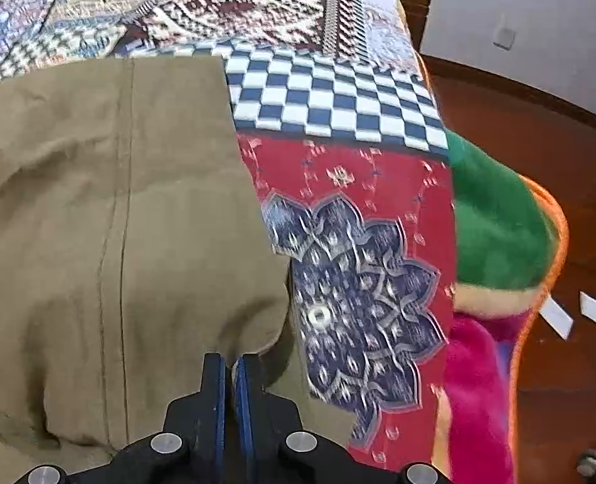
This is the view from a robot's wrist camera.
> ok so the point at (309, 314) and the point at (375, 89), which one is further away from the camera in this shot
the point at (375, 89)
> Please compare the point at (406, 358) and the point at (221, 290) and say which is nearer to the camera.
the point at (221, 290)
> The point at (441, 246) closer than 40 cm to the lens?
yes
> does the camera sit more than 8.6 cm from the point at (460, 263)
yes
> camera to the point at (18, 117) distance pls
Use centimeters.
roughly 17.3 cm
